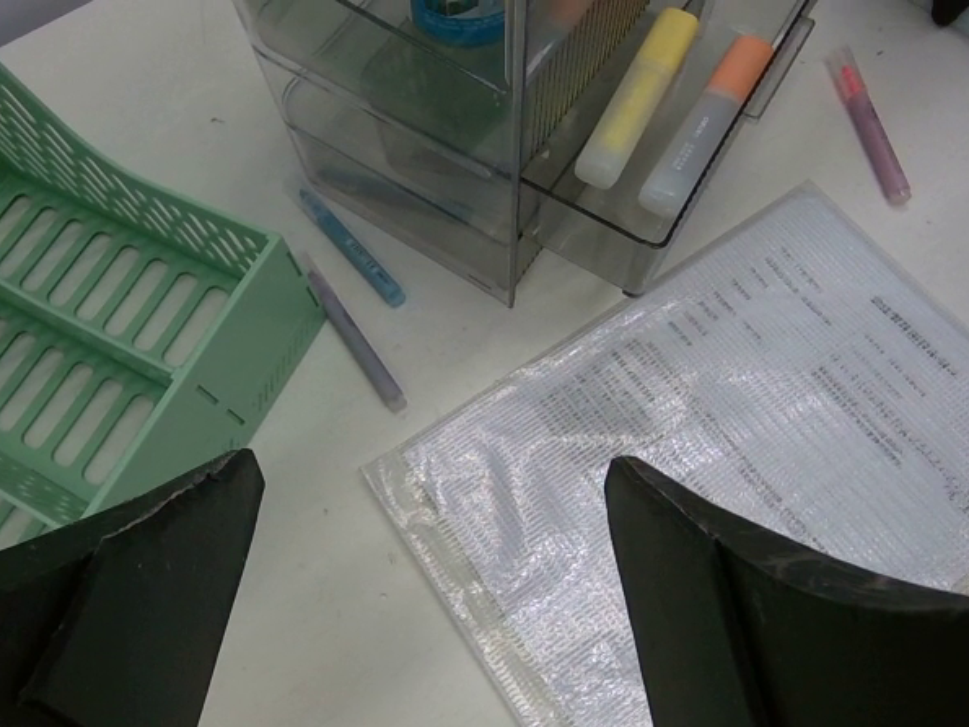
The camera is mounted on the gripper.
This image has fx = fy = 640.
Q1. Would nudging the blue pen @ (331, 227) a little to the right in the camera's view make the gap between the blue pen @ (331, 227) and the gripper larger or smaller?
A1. smaller

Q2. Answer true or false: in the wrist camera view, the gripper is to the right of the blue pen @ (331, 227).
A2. true

